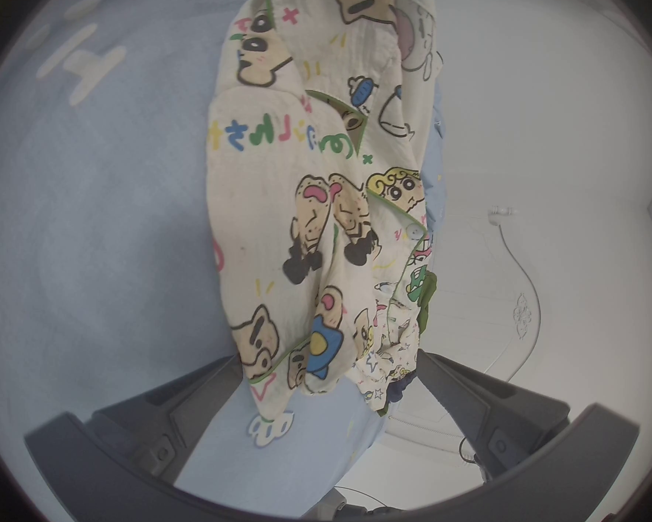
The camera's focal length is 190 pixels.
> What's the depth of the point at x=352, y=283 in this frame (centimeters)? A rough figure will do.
Close to 12 centimetres.
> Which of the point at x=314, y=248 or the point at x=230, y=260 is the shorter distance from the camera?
The point at x=230, y=260, by the look of it.
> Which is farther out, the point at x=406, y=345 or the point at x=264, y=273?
That's the point at x=406, y=345.
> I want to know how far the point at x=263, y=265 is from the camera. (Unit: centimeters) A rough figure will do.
The depth is 9 centimetres.
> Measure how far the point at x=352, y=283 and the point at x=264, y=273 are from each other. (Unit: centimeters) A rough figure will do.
Close to 5 centimetres.
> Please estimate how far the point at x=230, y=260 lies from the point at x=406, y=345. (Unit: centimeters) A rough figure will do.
It's about 43 centimetres.
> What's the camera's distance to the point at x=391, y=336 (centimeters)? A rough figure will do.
34 centimetres from the camera.
